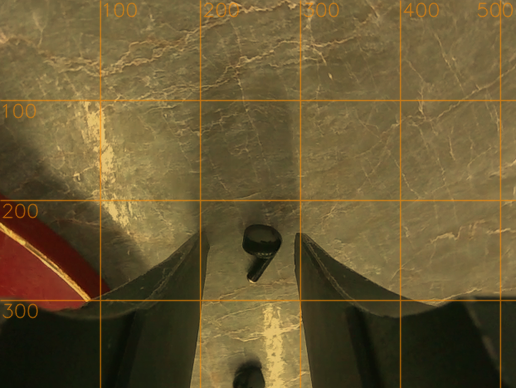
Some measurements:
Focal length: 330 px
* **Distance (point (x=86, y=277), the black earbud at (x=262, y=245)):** 7.7 centimeters
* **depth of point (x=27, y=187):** 13.4 centimeters
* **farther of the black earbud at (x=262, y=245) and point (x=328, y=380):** the black earbud at (x=262, y=245)
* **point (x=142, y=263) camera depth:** 15.2 centimeters
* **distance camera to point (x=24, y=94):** 12.2 centimeters
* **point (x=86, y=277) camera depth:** 13.6 centimeters
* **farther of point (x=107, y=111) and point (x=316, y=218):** point (x=316, y=218)
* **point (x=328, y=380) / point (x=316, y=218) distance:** 8.2 centimeters
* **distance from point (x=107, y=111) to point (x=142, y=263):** 7.0 centimeters
